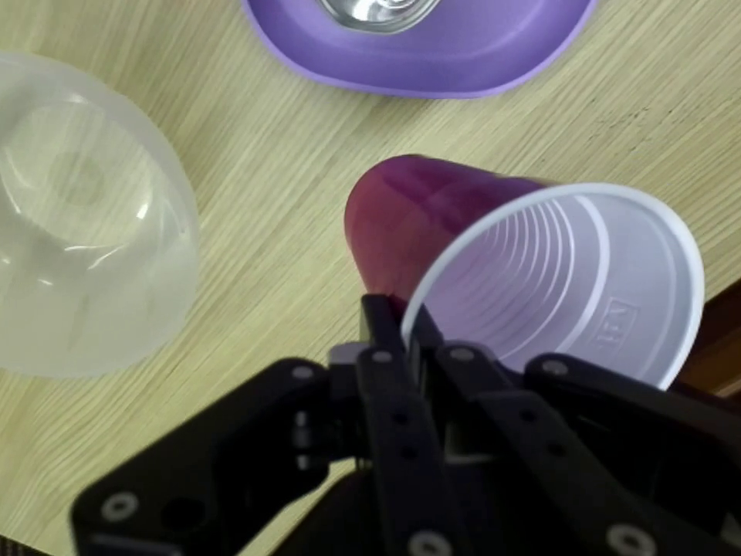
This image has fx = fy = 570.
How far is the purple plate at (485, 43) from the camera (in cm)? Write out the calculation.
Real size ≈ 15.6 cm
Opposite edges: (270, 49), (564, 49)
Size in the image = 564 - 270 = 294 px
Depth = focal length × real size / size in the image = 570 × 15.6 / 294 = 30.2 cm
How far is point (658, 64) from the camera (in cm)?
31.6
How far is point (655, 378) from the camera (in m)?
0.168
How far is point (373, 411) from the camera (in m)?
0.102
